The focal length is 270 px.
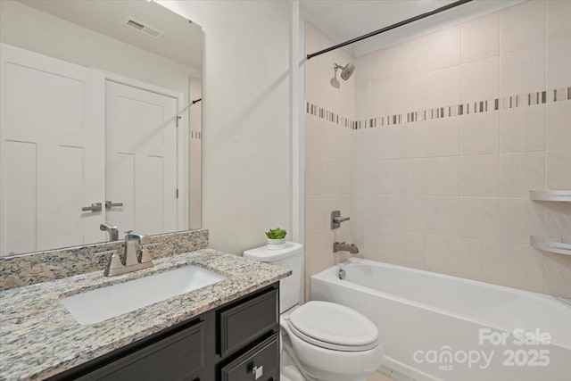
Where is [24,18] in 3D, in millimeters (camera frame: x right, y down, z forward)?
(-878, -579, 900)

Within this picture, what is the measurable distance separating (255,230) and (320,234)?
0.69 meters

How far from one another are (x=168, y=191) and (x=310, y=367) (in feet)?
3.78

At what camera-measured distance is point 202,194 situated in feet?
4.61

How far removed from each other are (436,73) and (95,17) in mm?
2292

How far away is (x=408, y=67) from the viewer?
7.59 ft

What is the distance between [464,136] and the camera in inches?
80.7

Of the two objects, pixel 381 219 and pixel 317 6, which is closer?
pixel 317 6

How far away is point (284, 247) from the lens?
167cm

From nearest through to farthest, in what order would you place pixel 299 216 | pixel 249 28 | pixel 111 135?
pixel 111 135 → pixel 249 28 → pixel 299 216

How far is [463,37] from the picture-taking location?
2053 millimetres

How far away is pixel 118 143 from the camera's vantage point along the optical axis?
1.11 meters

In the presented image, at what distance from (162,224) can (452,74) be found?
2.33 m

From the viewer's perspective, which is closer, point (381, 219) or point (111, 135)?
point (111, 135)

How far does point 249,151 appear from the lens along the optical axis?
1.65m

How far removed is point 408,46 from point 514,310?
216cm

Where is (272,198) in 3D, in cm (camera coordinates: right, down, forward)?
(-9, 6, 184)

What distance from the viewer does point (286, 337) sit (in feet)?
5.03

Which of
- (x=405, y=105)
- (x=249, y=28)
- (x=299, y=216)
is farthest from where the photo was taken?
(x=405, y=105)

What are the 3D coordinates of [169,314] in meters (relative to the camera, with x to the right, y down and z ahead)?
(-0.30, 0.32, 0.69)

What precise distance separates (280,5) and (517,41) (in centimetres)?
166

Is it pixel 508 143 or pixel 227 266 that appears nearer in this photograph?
pixel 227 266

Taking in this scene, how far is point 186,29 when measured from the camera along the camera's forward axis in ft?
4.39
